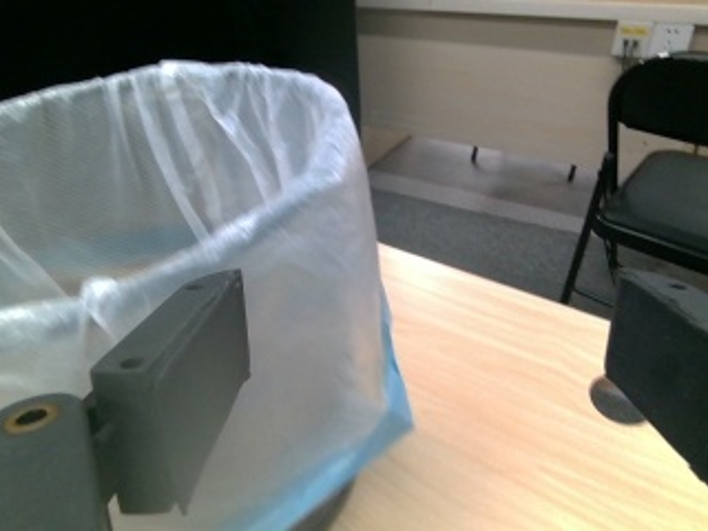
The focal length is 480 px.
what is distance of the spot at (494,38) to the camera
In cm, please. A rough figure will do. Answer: 144 cm
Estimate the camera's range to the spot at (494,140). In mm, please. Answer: 1645 mm
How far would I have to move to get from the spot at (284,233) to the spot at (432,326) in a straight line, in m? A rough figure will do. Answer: 0.34 m
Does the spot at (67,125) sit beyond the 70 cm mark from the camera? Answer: no
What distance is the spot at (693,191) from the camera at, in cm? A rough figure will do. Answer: 100 cm
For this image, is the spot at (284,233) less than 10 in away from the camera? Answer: yes
